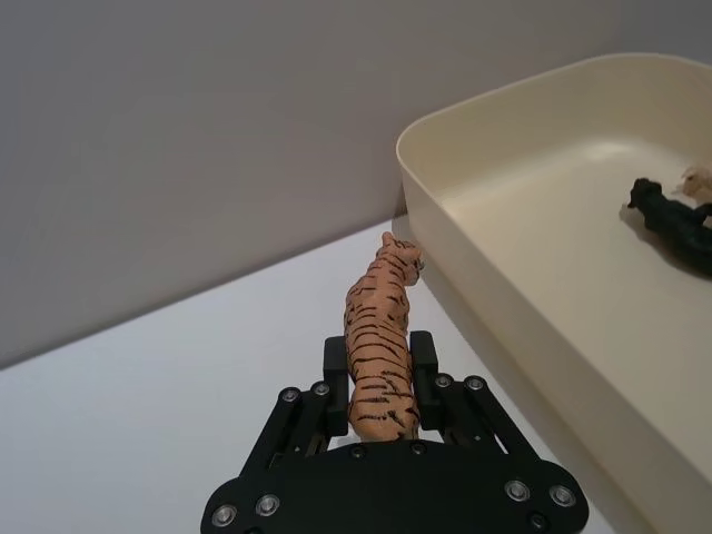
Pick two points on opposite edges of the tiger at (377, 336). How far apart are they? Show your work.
Physical size ≈ 2.4 cm
Endpoints: (343, 335), (406, 337)
Apparent size = √((406 − 343)² + (337 − 335)²) = 63 px
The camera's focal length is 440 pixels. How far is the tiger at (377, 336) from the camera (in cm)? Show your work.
Depth = focal length × physical size ÷ apparent size = 440 × 2.4 ÷ 63 = 16.8 cm
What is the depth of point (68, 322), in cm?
31.5
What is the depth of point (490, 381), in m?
0.260
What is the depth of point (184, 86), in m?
0.253
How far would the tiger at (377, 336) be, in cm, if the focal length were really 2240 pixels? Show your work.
Depth = focal length × physical size ÷ apparent size = 2240 × 2.4 ÷ 63 = 85.3 cm
